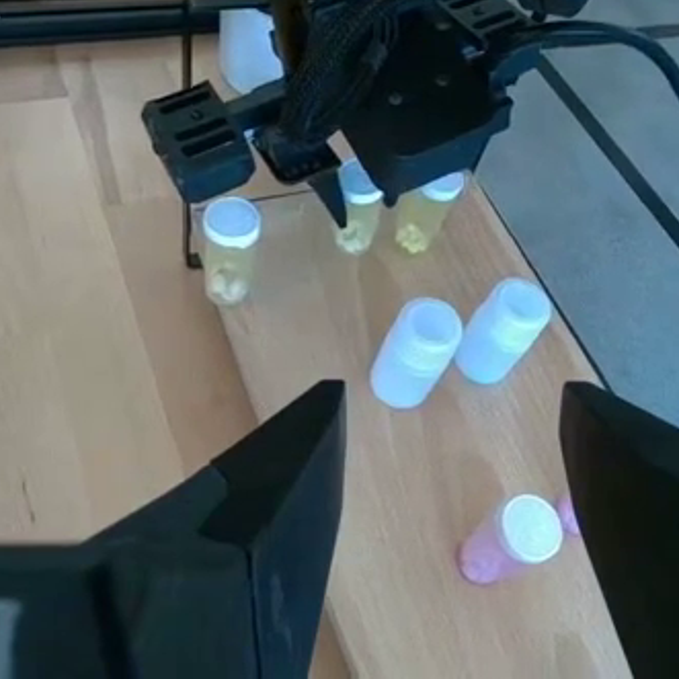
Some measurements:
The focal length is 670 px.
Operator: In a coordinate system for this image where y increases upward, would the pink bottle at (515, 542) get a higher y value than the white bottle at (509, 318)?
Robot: No.
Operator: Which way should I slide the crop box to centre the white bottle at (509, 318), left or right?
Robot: Right.
